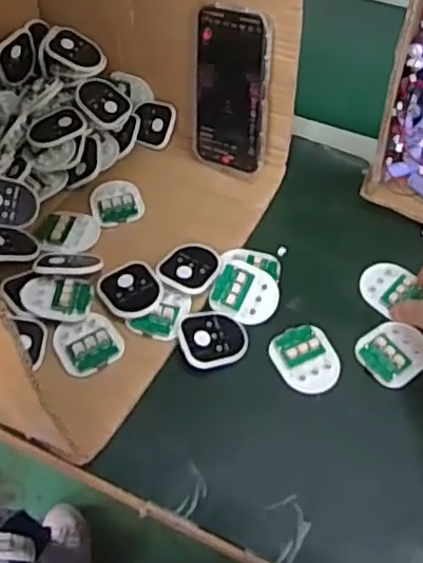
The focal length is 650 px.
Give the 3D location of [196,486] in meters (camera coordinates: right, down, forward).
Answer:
(-0.010, 0.145, 0.495)

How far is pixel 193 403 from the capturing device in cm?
52.8

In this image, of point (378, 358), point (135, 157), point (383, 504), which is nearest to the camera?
point (383, 504)

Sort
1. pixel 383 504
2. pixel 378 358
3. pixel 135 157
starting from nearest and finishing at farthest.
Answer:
pixel 383 504 < pixel 378 358 < pixel 135 157

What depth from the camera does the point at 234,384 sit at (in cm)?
53.9

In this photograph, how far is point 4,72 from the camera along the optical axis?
65.0 cm

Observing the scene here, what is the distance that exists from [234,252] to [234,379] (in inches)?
4.90

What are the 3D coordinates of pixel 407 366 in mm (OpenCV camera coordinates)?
(159, 67, 538)

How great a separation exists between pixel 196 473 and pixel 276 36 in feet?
1.230

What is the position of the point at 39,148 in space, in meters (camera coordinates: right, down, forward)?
(-0.174, -0.136, 0.656)

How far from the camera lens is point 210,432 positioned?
517 millimetres

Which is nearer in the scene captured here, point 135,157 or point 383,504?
point 383,504

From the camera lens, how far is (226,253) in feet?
1.985

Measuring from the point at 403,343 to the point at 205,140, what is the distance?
27.6cm

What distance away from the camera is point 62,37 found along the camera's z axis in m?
0.671

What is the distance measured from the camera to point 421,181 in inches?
24.49

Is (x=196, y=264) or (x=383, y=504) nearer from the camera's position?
(x=383, y=504)

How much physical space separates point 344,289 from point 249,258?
0.090 m

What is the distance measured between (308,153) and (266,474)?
1.113ft

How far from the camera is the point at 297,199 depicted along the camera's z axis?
2.176ft

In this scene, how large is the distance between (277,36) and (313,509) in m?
0.392

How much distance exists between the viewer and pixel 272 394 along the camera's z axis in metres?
0.535
